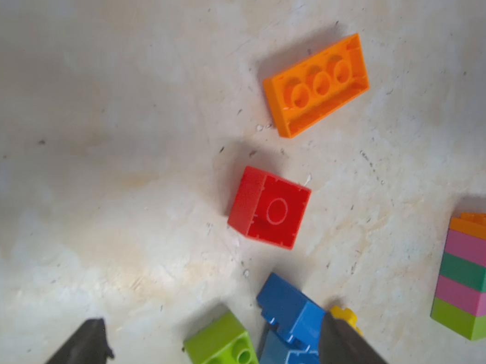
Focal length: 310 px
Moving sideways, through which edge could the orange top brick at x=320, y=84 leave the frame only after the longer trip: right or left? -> Left.
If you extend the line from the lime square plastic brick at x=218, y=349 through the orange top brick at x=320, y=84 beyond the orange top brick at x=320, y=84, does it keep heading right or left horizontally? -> Right.
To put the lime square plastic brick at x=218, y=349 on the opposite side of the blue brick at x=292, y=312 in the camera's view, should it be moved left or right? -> Right.
